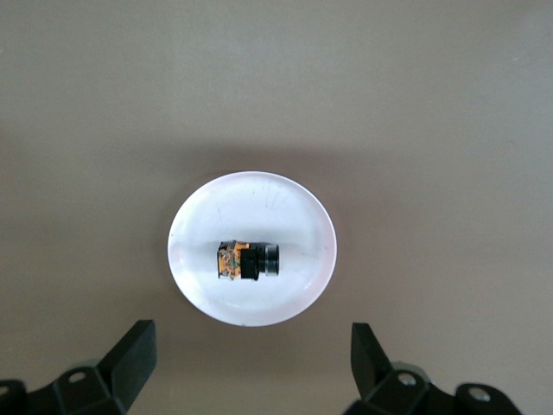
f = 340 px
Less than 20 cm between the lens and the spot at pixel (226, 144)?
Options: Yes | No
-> No
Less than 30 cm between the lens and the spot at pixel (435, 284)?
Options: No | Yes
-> No
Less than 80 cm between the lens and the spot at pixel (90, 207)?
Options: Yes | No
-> Yes
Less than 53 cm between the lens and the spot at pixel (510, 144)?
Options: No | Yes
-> Yes
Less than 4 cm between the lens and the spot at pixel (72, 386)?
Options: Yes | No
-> No
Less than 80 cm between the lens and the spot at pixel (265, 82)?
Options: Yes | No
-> Yes
